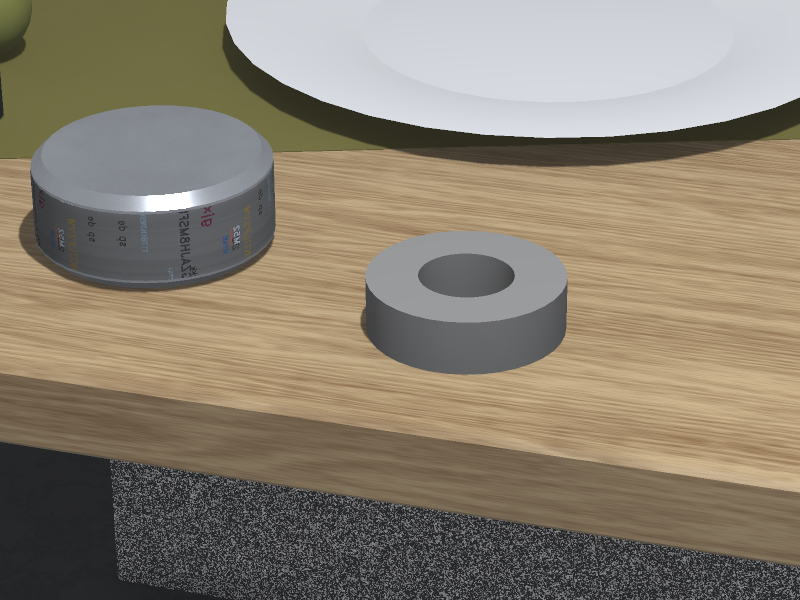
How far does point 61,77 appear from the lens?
107.5cm

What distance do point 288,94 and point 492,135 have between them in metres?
0.09

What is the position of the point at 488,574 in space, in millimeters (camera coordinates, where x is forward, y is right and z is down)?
(2218, 74, 230)

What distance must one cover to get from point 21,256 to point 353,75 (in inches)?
7.02

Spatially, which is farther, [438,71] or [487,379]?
[438,71]

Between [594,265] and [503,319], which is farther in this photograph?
[594,265]

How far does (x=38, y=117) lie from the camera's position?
1.04m

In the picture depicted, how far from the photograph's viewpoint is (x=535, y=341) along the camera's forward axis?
858 millimetres

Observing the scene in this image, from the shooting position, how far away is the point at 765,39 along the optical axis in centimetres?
108.5

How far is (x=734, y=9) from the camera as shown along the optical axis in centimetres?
112.2

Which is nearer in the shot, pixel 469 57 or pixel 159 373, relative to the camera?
pixel 159 373

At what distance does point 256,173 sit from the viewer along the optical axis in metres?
0.91

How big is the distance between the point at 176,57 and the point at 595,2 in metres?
0.18

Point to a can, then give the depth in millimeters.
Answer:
(153, 196), 893 millimeters

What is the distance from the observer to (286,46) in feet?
3.51

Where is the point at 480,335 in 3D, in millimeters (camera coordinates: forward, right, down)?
(848, 26, 11)

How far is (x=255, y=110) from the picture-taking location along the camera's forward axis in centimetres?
104.4

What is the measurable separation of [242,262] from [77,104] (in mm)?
165
